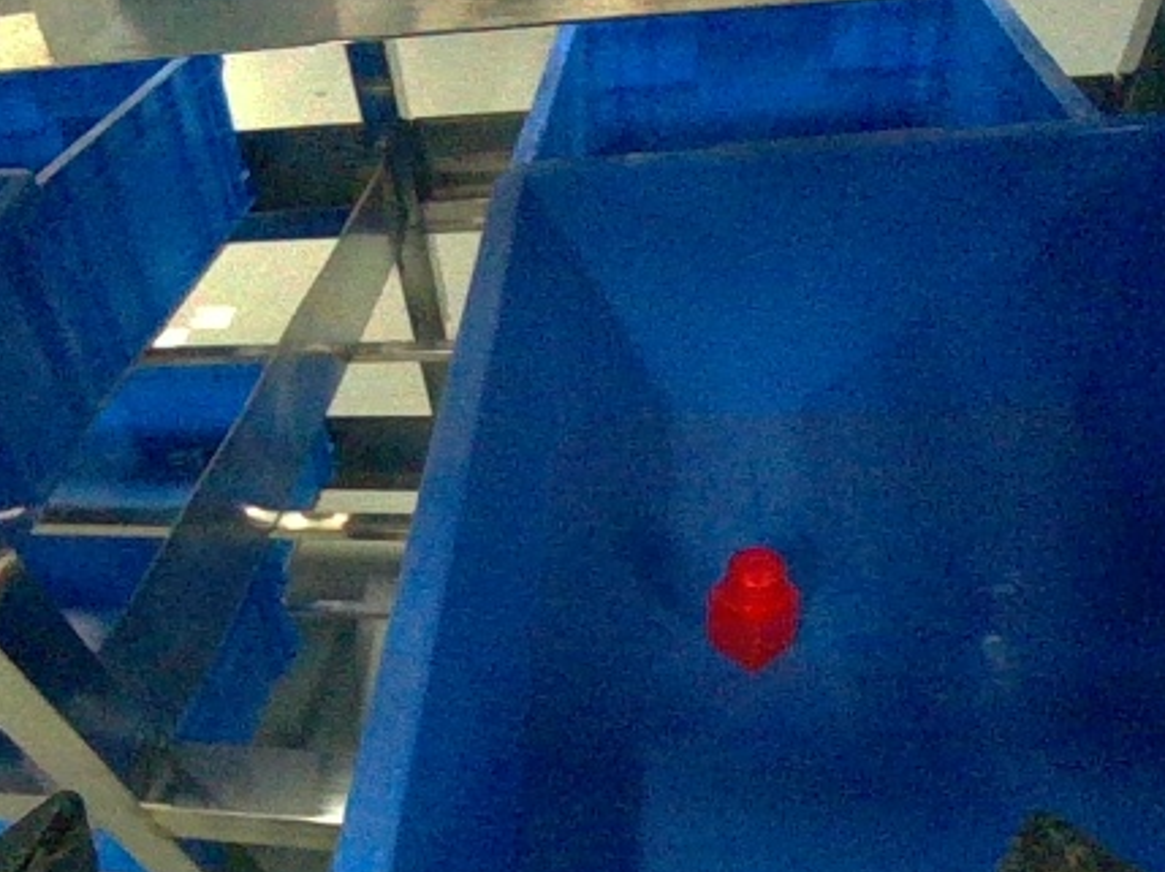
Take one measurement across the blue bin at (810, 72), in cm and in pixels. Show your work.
Physical size ≈ 31.8 cm
Edge pixels: (539, 94), (1042, 54)
Apparent size = √((1042 - 539)² + (94 - 54)²) = 505 px
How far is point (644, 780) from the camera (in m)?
0.505
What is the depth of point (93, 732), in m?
0.499
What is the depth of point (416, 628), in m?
0.357
